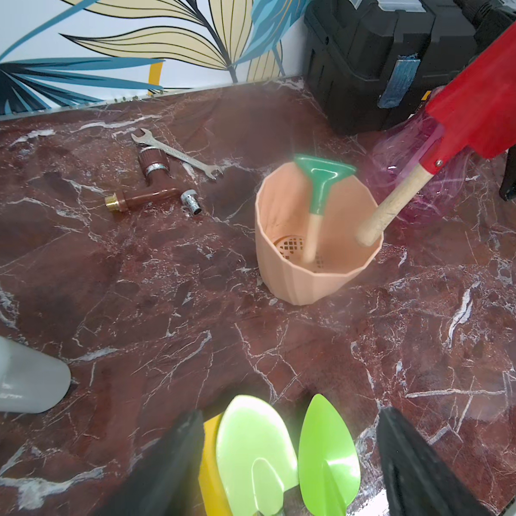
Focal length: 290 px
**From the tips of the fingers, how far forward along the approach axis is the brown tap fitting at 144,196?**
31.7cm

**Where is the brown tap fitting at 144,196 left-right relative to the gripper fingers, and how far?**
left 19.3cm

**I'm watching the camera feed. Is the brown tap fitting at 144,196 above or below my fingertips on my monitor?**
above

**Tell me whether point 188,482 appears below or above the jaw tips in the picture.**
below

